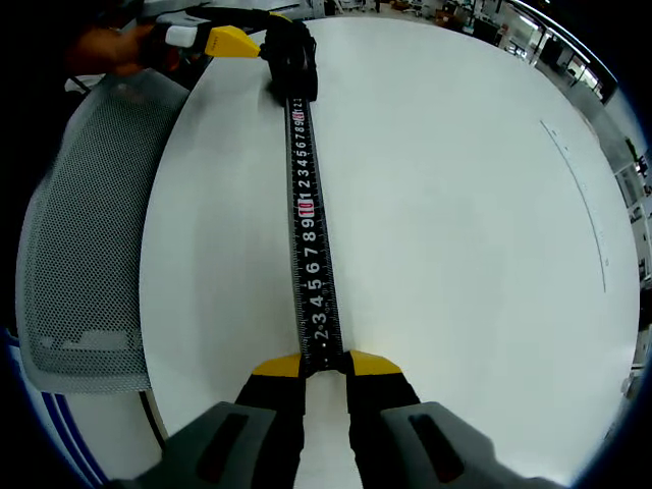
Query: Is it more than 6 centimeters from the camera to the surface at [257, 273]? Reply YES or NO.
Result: YES
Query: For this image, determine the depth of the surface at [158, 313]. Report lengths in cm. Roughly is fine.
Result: Around 14 centimeters.
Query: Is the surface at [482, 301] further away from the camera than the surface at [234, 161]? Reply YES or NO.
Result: NO
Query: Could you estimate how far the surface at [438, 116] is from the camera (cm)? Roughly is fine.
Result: About 17 centimeters from the camera.
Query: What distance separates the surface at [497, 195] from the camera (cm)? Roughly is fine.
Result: It's about 14 centimeters away.
